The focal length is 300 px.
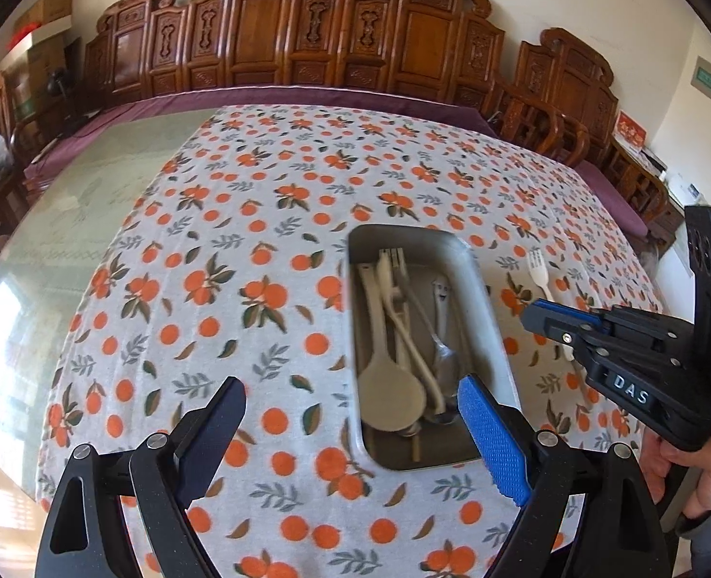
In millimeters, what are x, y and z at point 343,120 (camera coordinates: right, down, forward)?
(-23, -344, 538)

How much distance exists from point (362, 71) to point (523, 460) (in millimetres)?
1335

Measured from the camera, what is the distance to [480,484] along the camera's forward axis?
0.627ft

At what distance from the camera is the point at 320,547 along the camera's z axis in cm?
15.2

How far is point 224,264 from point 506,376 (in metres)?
0.28

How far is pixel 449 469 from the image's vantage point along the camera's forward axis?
19.8 cm

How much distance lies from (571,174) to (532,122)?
278 millimetres

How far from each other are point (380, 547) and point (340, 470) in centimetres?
7.2

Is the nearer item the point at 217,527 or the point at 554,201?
the point at 217,527

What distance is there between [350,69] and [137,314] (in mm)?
1218

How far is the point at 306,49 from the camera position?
92.0 centimetres

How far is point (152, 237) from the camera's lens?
29.8 centimetres

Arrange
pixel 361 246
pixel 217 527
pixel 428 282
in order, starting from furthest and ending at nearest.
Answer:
pixel 428 282 > pixel 361 246 > pixel 217 527

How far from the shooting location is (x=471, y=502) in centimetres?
18.1

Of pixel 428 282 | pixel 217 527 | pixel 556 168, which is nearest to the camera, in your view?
pixel 217 527

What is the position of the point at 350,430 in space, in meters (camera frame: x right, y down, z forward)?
(-0.004, 0.108, 0.211)

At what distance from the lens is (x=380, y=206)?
1.230 feet

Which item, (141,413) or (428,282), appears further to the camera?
(428,282)

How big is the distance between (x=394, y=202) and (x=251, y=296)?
8.88 inches

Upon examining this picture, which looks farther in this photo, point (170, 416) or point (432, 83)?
point (432, 83)

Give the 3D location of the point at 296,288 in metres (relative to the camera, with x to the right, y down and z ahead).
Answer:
(-0.056, -0.001, 0.283)

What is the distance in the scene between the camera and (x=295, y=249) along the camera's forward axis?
31.2 centimetres

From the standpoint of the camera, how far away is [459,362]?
0.830 ft
